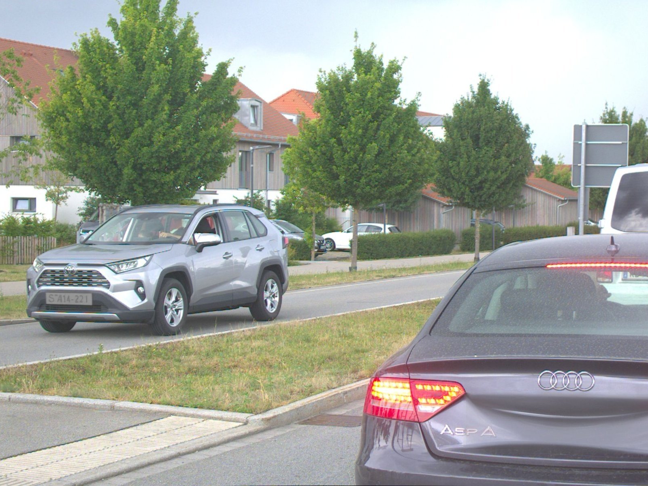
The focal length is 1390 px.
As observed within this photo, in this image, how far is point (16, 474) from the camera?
8.03m

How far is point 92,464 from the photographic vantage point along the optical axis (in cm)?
842

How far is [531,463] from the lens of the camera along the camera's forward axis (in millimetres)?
4621

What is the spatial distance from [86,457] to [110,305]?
318 inches

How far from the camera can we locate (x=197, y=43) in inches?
1213

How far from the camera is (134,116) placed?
30.0 meters

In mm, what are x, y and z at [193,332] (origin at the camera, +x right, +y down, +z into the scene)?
(-1644, 1116, 17486)

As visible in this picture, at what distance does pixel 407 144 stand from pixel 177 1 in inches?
463

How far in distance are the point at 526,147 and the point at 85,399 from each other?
141ft

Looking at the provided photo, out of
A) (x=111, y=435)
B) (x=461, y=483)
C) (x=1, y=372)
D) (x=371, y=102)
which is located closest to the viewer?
(x=461, y=483)

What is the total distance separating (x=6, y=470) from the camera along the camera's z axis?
26.9 feet

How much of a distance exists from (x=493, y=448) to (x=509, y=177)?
47.9m

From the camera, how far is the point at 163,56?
2984 cm

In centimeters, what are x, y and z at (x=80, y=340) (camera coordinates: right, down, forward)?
(-293, 117, 1674)

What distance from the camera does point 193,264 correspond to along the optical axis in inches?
677

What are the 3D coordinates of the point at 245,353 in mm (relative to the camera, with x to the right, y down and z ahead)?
(-778, 1088, 13763)

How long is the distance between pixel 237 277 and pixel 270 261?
3.48 feet

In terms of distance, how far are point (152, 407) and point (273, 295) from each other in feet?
29.4

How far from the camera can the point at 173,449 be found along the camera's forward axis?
902 cm

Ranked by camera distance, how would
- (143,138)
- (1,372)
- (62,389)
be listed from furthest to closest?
(143,138) → (1,372) → (62,389)

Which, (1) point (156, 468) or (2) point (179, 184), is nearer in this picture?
(1) point (156, 468)

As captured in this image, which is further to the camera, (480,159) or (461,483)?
(480,159)

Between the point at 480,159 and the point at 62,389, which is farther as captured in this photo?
the point at 480,159
